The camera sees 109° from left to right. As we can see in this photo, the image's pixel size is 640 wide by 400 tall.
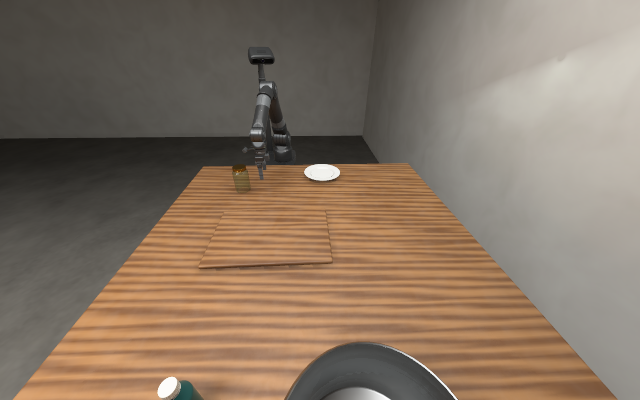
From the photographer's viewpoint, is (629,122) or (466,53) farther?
(466,53)

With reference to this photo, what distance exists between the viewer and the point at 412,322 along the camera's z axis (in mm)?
722

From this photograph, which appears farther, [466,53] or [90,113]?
[90,113]

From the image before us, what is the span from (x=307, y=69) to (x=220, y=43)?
1.52 metres

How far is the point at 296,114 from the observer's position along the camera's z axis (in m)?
4.64

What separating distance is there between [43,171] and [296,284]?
190.92 inches

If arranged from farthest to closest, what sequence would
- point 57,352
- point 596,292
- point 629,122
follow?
point 596,292 → point 629,122 → point 57,352

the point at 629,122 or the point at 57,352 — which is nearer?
the point at 57,352

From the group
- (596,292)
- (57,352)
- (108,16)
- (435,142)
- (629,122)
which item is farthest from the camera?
(108,16)

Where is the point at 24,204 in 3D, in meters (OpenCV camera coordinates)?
(-3.508, 0.053, 2.724)

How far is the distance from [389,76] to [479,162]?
2.23 meters

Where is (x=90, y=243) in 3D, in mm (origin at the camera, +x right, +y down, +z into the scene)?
(-2211, 419, 2210)

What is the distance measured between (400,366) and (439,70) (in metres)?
2.37

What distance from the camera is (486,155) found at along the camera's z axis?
1.55 meters

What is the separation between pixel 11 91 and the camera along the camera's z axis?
4116 millimetres

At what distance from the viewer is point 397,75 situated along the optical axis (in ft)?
9.78

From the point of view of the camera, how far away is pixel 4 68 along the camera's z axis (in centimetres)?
392.3

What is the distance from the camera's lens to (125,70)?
13.276ft

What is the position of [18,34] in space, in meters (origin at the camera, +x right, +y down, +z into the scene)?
(-4.844, -2.659, 3.687)

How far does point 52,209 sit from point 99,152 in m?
1.85

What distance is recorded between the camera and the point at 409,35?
103.10 inches

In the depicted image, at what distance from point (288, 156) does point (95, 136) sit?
5.21m

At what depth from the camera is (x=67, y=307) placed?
1.68 metres
